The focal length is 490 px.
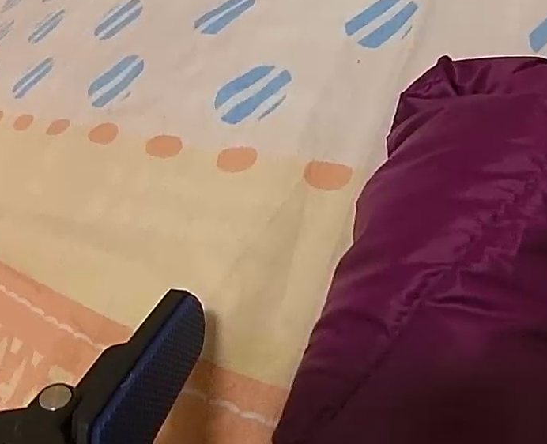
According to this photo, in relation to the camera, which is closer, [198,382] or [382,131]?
[198,382]

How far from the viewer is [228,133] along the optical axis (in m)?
0.165

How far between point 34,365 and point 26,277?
34mm

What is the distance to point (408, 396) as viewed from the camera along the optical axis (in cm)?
8.1

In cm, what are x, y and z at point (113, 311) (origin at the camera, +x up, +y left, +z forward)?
(-2.8, 5.0, 14.2)

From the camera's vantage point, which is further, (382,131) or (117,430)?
(382,131)

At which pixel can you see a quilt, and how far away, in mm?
(173, 53), 203 mm

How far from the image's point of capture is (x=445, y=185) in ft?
0.326

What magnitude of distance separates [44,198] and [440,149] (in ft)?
0.492

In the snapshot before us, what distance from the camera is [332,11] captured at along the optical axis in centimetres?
18.6

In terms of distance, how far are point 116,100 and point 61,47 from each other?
87mm

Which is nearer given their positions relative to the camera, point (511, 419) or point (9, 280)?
point (511, 419)

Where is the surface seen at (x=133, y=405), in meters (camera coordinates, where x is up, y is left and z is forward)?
(-0.034, 0.028, 0.085)

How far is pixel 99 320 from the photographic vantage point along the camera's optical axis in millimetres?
142

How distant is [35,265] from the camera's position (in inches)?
6.41

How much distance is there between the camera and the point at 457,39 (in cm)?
15.8

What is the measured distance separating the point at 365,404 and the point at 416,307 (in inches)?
0.83

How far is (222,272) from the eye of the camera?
13.8 cm
